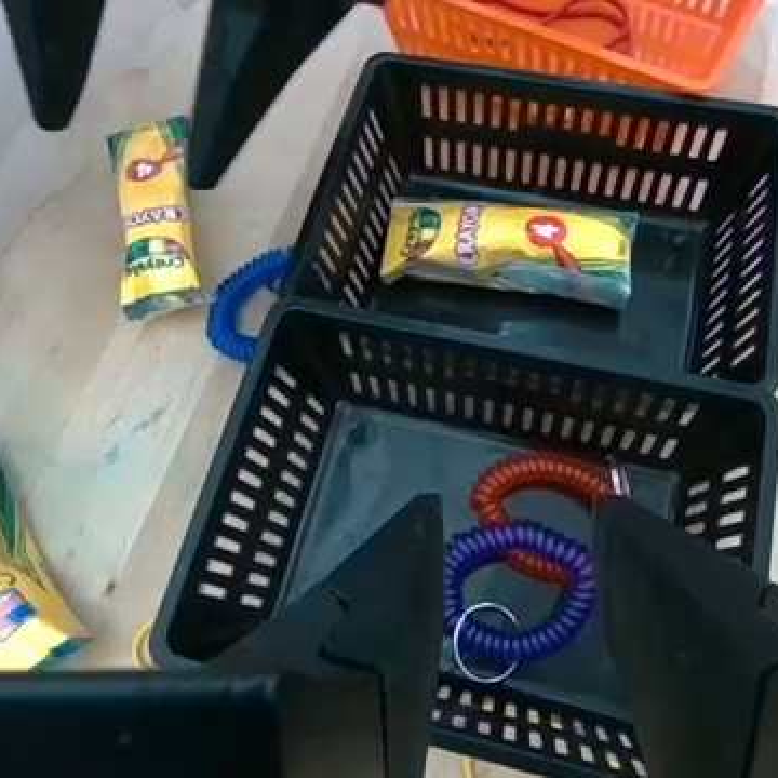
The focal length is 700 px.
The separation between the fingertips and the black basket at x=318, y=433 measures 15 cm.
